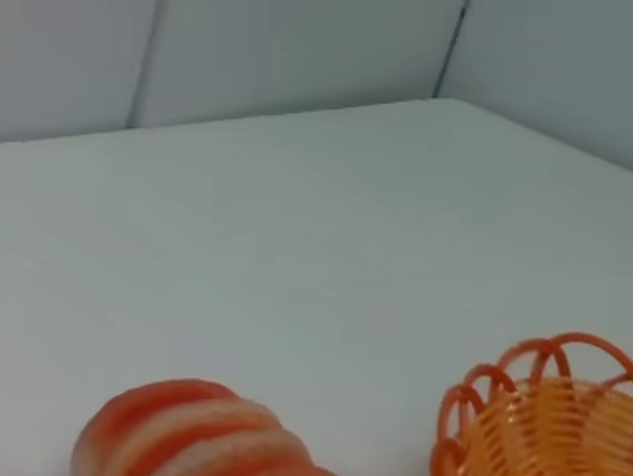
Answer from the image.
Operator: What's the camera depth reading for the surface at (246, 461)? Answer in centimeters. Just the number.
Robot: 29
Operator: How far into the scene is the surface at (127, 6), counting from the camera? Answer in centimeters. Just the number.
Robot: 56
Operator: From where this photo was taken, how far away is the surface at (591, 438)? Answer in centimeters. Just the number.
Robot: 40
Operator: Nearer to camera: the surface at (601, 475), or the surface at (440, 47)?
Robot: surface at (601, 475)
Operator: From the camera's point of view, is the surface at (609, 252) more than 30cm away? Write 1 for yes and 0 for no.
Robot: 1
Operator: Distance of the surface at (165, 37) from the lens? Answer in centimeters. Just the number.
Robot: 60
